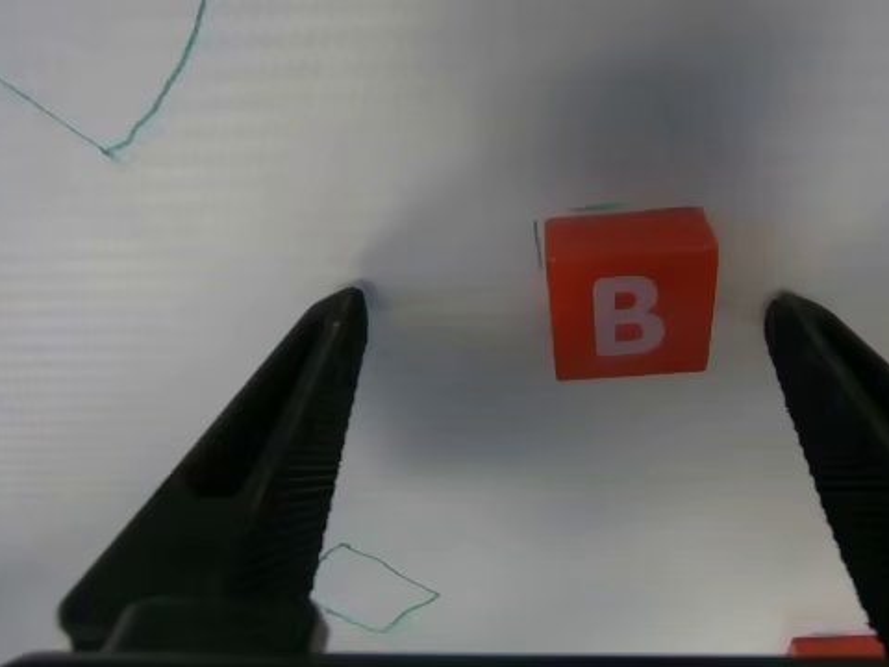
the block at 630,260 grip opening - 3 centimeters
depth of the block at 630,260 - 10 centimeters
